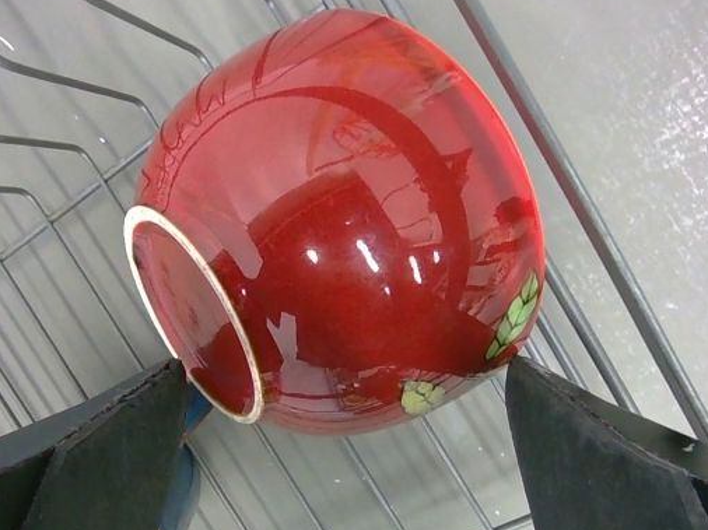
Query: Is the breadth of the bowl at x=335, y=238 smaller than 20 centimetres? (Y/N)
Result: Y.
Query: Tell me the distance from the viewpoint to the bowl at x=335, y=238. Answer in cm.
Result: 10 centimetres.
